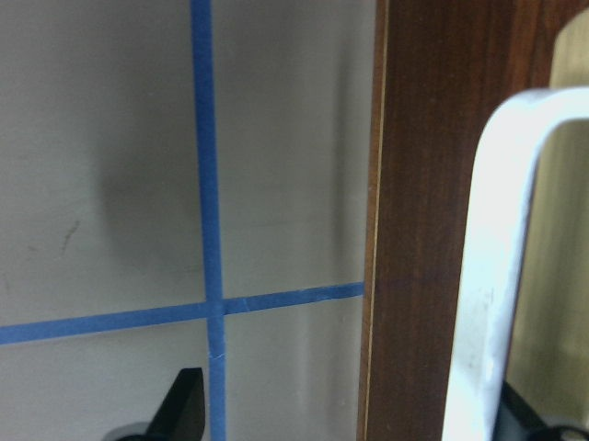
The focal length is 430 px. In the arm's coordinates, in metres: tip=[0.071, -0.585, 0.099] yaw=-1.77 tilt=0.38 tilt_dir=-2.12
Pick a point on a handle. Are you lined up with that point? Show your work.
Handle: at (516, 132)
Spot straight below the gripper: (256, 279)
Gap right in the image ≈ 0.037 m
Gap up in the image ≈ 0.089 m
Image right, in the arm's axes = (cos(yaw), sin(yaw)) = (cos(-1.77), sin(-1.77)) = (-0.198, -0.980)
Image up, in the arm's axes = (-sin(yaw), cos(yaw)) = (0.980, -0.198)
Move = gap right × image right + gap up × image up = 0.037 × (-0.198, -0.980) + 0.089 × (0.980, -0.198) = (0.080, -0.054) m
Target = tip + move = (0.071, -0.585) + (0.080, -0.054) = (0.151, -0.639) m
Distance to move = √(0.080² + (-0.054)²) = 0.097 m
Lined up (within 0.02 m)? 0.097 ≥ 0.02, so no
